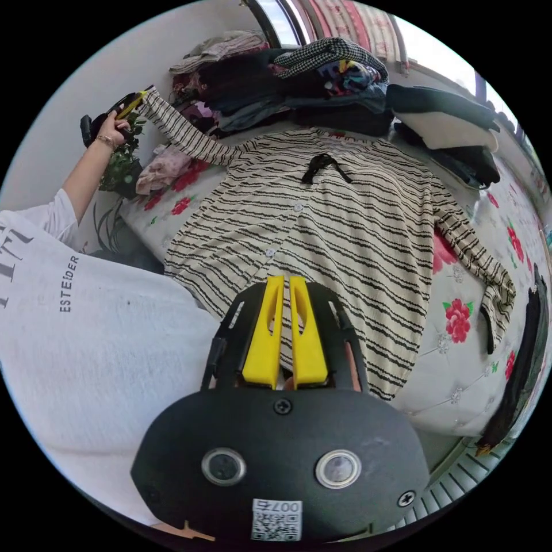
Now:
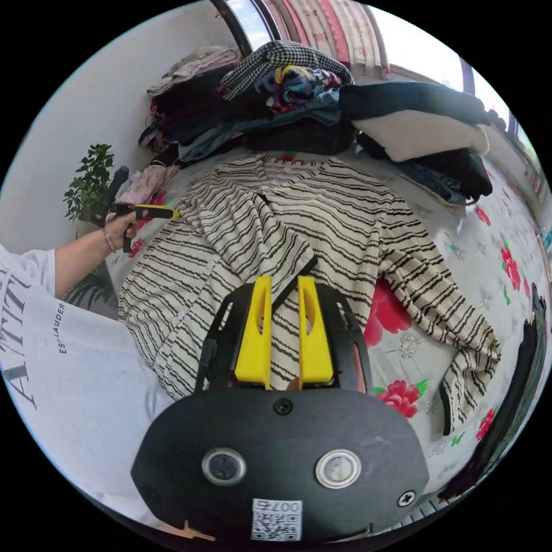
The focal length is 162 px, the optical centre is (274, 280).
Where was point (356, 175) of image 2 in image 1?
[402, 155]
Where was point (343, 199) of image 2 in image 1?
[397, 171]
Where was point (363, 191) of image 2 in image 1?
[410, 167]
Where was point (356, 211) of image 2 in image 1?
[408, 180]
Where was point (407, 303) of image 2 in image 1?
[453, 244]
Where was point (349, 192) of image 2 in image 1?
[400, 167]
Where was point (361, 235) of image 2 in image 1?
[416, 197]
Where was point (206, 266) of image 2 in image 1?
[294, 209]
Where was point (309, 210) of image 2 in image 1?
[379, 173]
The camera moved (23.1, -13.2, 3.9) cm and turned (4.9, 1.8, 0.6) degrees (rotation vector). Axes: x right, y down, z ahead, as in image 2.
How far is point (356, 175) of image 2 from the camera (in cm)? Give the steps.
Match in image 1: (402, 155)
Lens distortion: too large to triangulate
Estimated depth ≈ 43.3 cm
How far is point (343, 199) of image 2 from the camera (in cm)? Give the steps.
Match in image 1: (397, 171)
Lens distortion: too large to triangulate
Estimated depth ≈ 42.2 cm
